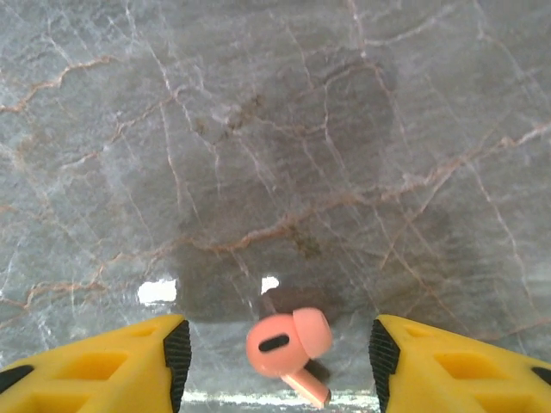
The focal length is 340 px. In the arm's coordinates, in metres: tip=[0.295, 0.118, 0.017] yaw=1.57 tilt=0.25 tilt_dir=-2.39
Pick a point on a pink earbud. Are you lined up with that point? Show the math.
Pink earbud: at (284, 340)
Where the gripper would land: (280, 330)
Error right in the image: about 0.002 m
Error up in the image: about 0.000 m
Image right, in the arm's axes = (cos(yaw), sin(yaw)) = (cos(1.57), sin(1.57)) = (0.001, 1.000)
Image up, in the arm's axes = (-sin(yaw), cos(yaw)) = (-1.000, 0.001)
Move = error right * image right + error up * image up = 0.002 * (0.001, 1.000) + 0.000 * (-1.000, 0.001) = (0.000, 0.002) m
Target = tip + move = (0.295, 0.118) + (0.000, 0.002) = (0.295, 0.120) m
Distance to move = sqrt(0.000^2 + 0.002^2) = 0.002 m
Lined up (within 0.02 m)? 0.002 < 0.02, so yes
